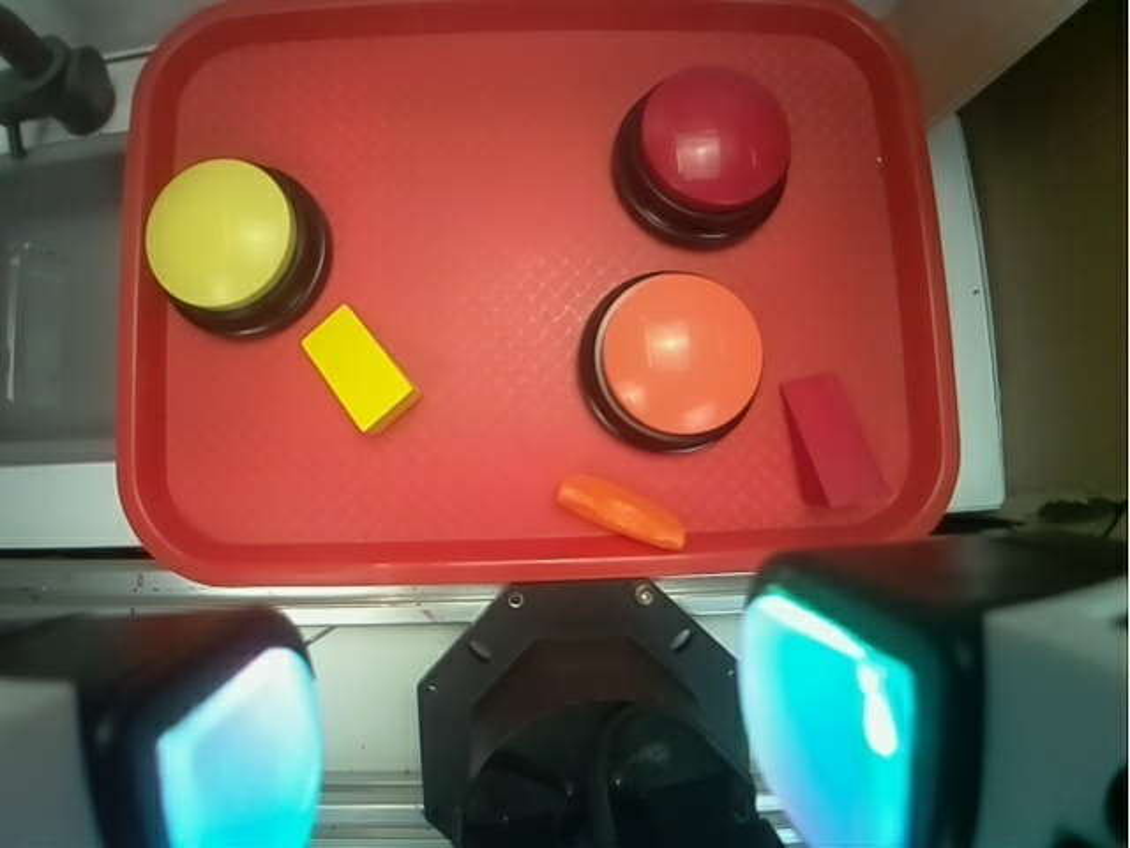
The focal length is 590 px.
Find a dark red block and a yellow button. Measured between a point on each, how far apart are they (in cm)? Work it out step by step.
Dark red block: at (834, 440), depth ≈ 29.0 cm
Yellow button: at (219, 234), depth ≈ 26.9 cm
Difference across the image ≈ 31.7 cm
Depth difference = 29.0 − 26.9 = 2.1 cm
Distance = √(difference across the image² + depth difference²) = √(31.7² + 2.1²) = 31.8 cm
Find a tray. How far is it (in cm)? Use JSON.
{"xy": [512, 159], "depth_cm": 30.7}
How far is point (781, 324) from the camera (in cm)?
30.4
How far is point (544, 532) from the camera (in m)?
0.291
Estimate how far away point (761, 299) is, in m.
0.305
